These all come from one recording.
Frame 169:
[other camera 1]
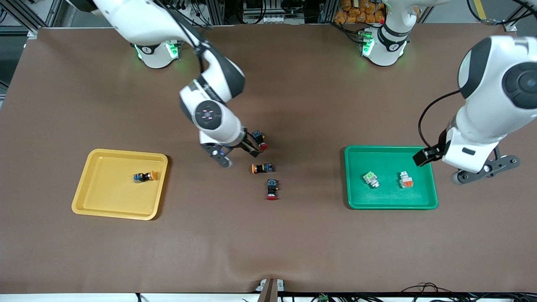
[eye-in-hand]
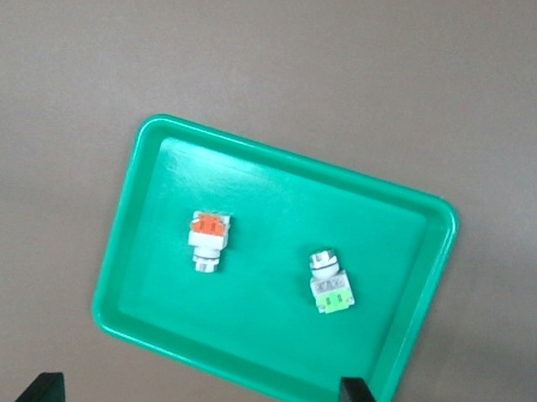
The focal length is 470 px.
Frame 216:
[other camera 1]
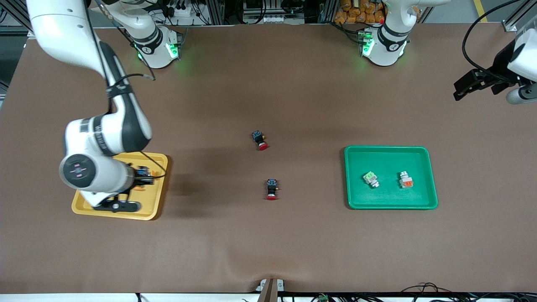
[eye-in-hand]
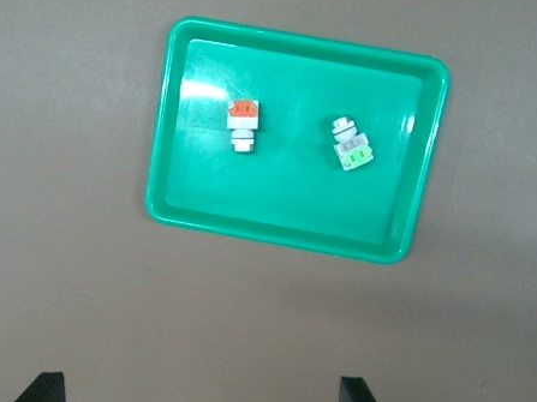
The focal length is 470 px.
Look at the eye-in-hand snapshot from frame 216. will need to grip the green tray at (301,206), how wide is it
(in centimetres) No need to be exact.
33
